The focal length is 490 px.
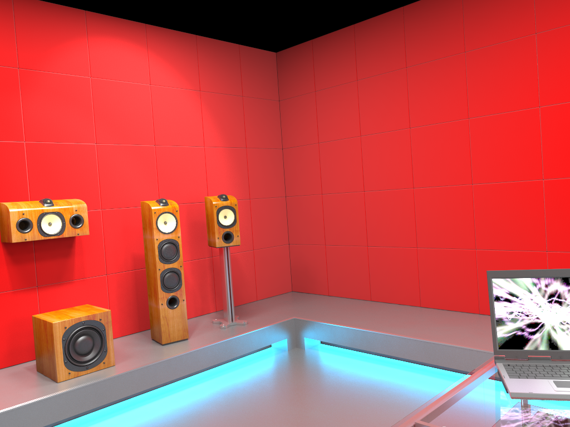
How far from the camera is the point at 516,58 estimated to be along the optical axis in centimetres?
347

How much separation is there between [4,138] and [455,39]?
3.31 meters

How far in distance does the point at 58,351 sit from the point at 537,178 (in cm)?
331

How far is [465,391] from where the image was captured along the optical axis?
1351 mm

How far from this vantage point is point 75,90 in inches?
143

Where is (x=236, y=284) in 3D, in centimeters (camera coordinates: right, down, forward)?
(-46, 68, 466)

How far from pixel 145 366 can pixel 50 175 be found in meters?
1.50

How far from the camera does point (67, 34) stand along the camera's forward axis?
3.60 metres

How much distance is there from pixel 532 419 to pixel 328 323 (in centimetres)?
269

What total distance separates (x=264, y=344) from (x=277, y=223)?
154 cm

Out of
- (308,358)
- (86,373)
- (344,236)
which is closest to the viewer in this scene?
(86,373)

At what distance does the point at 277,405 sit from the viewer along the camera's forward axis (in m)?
2.99

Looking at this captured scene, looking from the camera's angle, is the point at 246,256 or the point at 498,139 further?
the point at 246,256

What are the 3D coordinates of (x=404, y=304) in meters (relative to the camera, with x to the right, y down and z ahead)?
(1.03, 0.78, 4.25)

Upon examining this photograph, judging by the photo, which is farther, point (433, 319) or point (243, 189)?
point (243, 189)

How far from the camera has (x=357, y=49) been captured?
4407 millimetres

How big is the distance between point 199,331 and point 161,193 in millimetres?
1178

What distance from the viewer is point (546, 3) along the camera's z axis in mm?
3311

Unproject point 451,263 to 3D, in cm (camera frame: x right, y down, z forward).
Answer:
(132, 40, 392)

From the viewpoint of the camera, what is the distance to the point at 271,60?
506 cm

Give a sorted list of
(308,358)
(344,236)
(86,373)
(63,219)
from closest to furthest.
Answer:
1. (86,373)
2. (63,219)
3. (308,358)
4. (344,236)

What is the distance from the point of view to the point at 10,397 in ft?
8.94

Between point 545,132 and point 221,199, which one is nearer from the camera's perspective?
point 545,132
